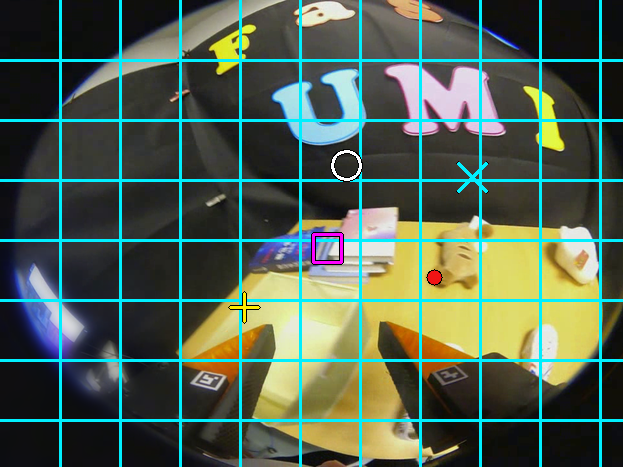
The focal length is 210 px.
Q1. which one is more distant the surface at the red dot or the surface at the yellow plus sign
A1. the surface at the red dot

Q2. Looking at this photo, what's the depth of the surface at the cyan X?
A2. 54.1 centimeters

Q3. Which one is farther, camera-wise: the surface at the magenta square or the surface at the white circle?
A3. the surface at the white circle

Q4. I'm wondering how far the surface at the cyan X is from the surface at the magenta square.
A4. 56.1 centimeters

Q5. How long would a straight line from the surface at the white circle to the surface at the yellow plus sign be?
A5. 63.8 centimeters

